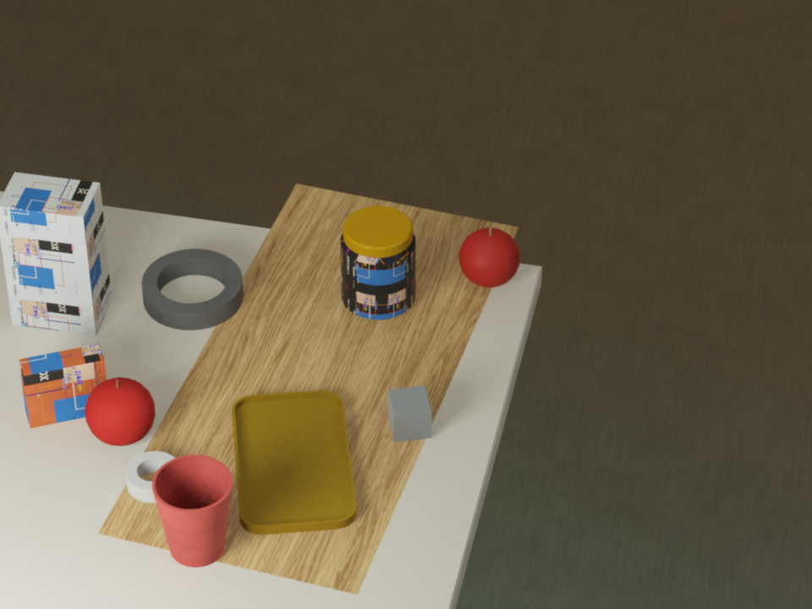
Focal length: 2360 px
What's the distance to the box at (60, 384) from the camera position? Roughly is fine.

2.4 metres

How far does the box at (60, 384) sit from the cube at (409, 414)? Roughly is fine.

0.4 metres

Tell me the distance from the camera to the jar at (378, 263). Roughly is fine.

2.5 metres

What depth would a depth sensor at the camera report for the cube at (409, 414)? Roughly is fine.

2.4 metres

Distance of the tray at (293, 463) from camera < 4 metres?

yes

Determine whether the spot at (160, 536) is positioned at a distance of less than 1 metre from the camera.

no

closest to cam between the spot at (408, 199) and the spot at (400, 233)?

the spot at (400, 233)

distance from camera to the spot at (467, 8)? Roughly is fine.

4.3 metres

